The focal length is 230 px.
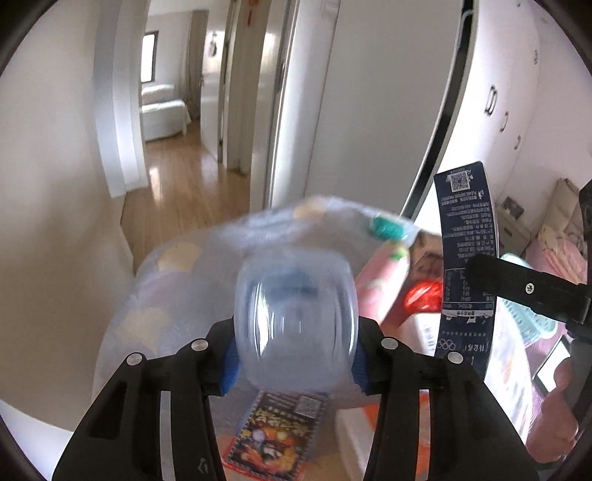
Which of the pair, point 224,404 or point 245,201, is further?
point 245,201

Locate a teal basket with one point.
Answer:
(528,322)

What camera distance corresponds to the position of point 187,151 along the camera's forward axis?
2.387 m

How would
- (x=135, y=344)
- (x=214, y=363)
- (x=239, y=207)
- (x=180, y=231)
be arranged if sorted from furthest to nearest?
(x=239, y=207) → (x=180, y=231) → (x=135, y=344) → (x=214, y=363)

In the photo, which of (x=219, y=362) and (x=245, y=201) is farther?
(x=245, y=201)

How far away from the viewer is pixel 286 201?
1144 mm

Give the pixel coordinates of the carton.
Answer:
(466, 266)

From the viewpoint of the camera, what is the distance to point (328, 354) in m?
0.077

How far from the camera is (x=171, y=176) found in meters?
1.907

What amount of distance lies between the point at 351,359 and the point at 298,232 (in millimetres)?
229

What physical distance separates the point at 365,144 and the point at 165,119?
10.243 ft

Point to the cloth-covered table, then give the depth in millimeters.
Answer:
[177,281], 214 millimeters

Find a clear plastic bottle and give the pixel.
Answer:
(296, 318)

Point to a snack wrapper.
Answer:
[278, 433]

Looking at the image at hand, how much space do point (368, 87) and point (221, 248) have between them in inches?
29.35

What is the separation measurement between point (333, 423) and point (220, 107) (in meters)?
2.327

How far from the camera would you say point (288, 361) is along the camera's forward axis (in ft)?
0.253

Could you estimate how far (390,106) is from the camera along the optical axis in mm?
581

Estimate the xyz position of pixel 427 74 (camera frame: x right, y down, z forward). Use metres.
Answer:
(0.371, -0.477, 0.418)

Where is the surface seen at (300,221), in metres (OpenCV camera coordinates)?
(0.008, -0.032, 0.313)

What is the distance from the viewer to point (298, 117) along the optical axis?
0.855m

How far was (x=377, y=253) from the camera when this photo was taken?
23.6cm
